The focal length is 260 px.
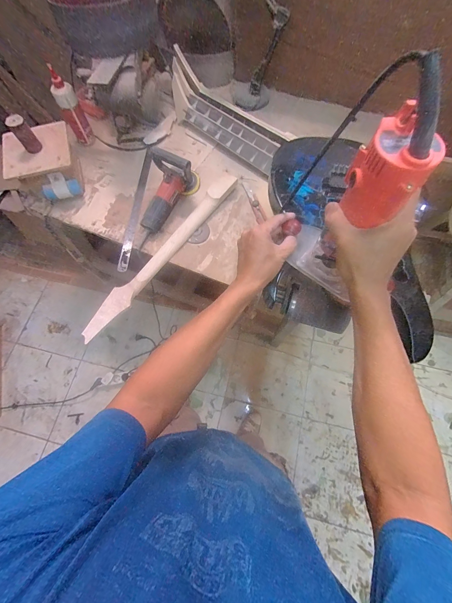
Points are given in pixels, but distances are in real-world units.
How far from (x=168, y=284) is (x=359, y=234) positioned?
98.6 centimetres

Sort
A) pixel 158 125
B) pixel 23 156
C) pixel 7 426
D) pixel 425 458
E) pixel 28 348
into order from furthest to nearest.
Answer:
pixel 28 348, pixel 7 426, pixel 158 125, pixel 23 156, pixel 425 458

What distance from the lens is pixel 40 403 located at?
4.328ft

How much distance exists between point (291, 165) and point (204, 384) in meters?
1.159

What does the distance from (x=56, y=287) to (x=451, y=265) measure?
7.209 feet

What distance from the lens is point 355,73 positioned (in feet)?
3.088

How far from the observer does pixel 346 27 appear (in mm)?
859

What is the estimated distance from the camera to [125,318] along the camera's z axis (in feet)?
4.754

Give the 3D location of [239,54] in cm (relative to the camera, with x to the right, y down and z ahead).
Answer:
(5.3, -94.8, 100.9)

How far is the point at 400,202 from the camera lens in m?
0.266

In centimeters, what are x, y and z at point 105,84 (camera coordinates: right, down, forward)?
(-32.0, -57.7, 70.1)

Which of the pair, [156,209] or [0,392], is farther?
[0,392]

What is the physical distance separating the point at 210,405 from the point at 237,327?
0.424 meters

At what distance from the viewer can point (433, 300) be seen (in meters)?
1.199

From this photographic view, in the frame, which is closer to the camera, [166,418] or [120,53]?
[166,418]

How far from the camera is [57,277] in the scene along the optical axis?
1597mm

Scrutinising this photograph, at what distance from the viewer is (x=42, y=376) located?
136.8 centimetres

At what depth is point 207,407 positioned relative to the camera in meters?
1.327

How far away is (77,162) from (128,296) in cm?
55.4

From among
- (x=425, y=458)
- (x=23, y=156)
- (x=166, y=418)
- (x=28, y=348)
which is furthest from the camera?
(x=28, y=348)

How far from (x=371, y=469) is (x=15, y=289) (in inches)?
72.42

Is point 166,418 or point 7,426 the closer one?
point 166,418

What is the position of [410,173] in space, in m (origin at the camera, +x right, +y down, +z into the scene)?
(0.171, -0.118, 0.242)
